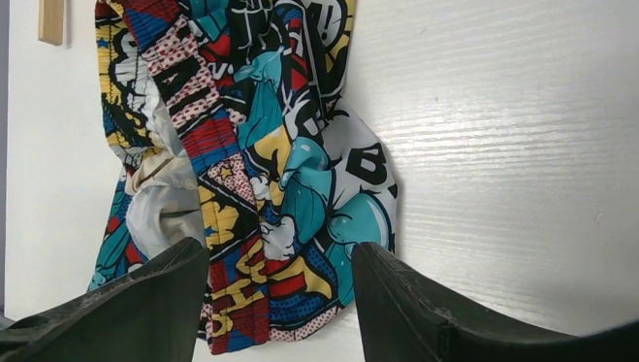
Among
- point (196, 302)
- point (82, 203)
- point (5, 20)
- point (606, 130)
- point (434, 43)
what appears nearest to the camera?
point (196, 302)

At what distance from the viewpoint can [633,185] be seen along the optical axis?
0.227m

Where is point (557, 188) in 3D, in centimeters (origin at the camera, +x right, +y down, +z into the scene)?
(13.1, 0.5, 24.3)

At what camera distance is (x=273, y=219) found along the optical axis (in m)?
0.305

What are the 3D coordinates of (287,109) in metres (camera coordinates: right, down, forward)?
(-0.021, -0.045, 0.268)

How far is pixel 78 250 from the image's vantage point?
1.578 feet

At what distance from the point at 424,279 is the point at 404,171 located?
0.609 ft

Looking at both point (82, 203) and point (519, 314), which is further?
point (82, 203)

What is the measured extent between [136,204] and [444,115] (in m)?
0.222

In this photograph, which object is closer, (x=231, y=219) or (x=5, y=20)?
(x=231, y=219)

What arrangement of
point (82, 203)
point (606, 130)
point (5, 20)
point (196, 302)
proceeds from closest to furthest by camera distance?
point (196, 302) < point (606, 130) < point (82, 203) < point (5, 20)

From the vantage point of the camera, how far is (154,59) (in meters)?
0.294

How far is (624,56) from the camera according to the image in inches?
9.10

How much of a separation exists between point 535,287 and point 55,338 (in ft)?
0.826

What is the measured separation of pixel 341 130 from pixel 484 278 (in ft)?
0.430

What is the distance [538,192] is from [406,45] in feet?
0.408

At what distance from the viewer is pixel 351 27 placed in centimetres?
30.8

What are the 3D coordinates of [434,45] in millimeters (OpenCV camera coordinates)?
(73, -87, 279)

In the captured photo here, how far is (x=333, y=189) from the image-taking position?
0.870 feet

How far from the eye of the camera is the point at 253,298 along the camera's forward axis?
29.1 centimetres

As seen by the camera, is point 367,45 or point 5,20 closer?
point 367,45

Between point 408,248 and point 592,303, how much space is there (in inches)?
4.04

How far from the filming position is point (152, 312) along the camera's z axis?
0.085m
